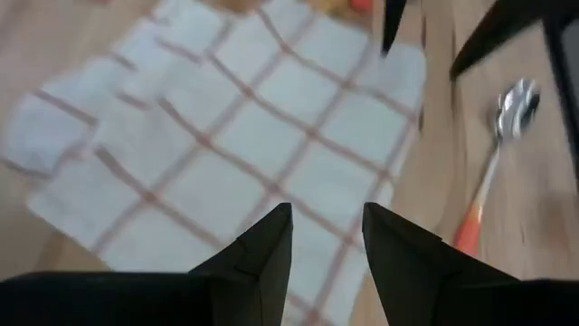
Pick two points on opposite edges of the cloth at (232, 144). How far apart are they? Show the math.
Physical span ≈ 30.7 cm
Opposite edges: (50, 82), (390, 198)
Span in pixels = √((390 − 50)² + (198 − 82)²) = 359 px
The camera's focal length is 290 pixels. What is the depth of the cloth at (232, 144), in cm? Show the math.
Depth = focal length × physical span / span in pixels = 290 × 30.7 / 359 = 24.8 cm
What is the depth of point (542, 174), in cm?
25.6
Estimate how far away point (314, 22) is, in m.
0.295
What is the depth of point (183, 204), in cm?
22.5
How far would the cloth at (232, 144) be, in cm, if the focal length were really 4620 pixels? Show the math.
Depth = focal length × physical span / span in pixels = 4620 × 30.7 / 359 = 395.1 cm
